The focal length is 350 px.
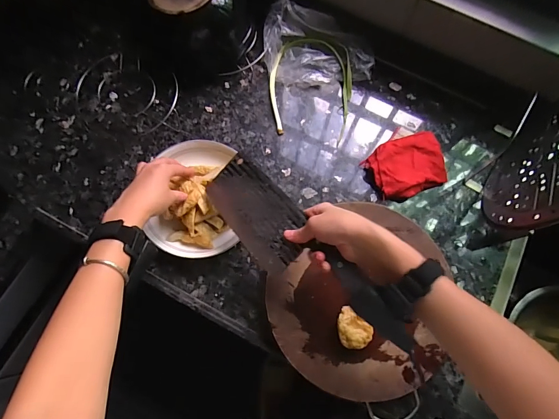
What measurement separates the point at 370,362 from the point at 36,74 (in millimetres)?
753

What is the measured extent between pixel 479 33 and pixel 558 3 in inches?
4.22

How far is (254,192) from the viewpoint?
1.638 ft

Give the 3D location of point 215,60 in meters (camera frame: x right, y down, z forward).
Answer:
(-0.120, -0.278, 0.646)

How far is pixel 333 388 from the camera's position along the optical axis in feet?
1.57

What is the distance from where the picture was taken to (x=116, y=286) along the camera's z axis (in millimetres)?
361

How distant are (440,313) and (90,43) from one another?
774 mm

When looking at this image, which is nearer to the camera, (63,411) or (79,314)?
(63,411)

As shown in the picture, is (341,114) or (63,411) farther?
(341,114)

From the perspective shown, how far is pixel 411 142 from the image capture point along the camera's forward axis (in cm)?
60.2

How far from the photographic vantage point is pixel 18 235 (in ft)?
1.91

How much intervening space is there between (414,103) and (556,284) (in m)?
0.48

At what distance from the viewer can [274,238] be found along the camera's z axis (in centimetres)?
46.4

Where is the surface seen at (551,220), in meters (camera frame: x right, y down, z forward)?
(0.326, 0.013, 0.416)

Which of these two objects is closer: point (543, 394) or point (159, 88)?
point (543, 394)

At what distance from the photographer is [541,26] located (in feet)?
1.75

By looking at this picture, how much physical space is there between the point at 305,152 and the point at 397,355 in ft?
1.19

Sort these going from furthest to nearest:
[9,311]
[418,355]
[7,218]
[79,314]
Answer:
[9,311], [7,218], [418,355], [79,314]

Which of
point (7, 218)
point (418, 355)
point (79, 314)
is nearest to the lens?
point (79, 314)

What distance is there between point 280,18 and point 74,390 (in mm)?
637

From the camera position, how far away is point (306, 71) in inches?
25.76

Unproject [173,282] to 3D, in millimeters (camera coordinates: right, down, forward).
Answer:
(-173, 120, 565)

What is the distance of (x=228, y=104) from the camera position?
2.144 ft
